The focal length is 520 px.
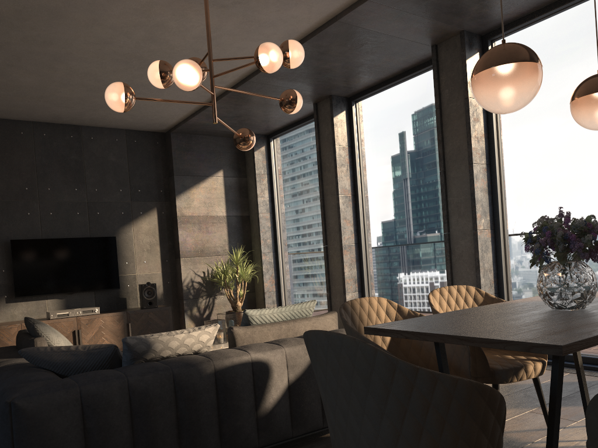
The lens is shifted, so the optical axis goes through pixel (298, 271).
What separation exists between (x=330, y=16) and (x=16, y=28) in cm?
254

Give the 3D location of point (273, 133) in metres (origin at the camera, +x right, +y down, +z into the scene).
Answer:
(-0.39, -2.08, 7.79)

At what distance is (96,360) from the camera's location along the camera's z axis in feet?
8.37

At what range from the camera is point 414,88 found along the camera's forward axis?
5.54m

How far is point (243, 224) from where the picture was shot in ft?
26.3

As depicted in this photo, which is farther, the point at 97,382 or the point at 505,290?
the point at 505,290

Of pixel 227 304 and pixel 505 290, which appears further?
pixel 227 304

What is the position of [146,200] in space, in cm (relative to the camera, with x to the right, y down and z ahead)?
(-217, -101, 736)

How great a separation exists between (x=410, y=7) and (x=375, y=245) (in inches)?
108

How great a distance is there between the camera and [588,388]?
3620 mm

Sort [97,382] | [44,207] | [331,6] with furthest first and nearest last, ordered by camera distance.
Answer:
1. [44,207]
2. [331,6]
3. [97,382]

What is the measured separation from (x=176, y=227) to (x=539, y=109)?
4.94 m

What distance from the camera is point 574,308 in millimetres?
1997

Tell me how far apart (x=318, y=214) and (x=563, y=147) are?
3.40 meters

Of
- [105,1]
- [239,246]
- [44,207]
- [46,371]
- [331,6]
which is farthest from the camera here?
[239,246]

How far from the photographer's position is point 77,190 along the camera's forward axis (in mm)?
6831

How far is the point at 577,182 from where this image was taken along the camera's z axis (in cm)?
421

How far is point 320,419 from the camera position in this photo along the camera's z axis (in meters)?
2.90

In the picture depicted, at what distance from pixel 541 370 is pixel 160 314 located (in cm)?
531

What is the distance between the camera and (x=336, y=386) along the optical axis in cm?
146

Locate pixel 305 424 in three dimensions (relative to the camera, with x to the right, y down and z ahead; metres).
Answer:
(0.04, 0.85, 2.83)

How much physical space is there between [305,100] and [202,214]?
2.35 meters

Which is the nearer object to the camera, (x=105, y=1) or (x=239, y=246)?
(x=105, y=1)
